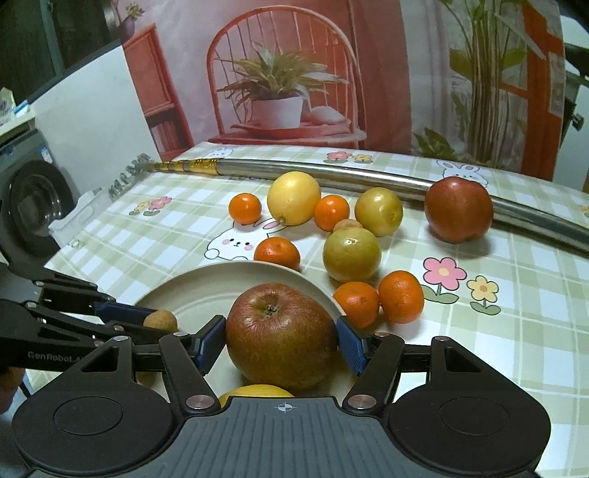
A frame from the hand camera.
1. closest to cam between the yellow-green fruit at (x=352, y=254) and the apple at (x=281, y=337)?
The apple.
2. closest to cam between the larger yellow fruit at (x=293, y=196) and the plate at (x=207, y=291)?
The plate.
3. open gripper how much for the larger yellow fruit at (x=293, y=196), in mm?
50mm.
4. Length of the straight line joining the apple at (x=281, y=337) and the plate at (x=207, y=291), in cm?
13.7cm.
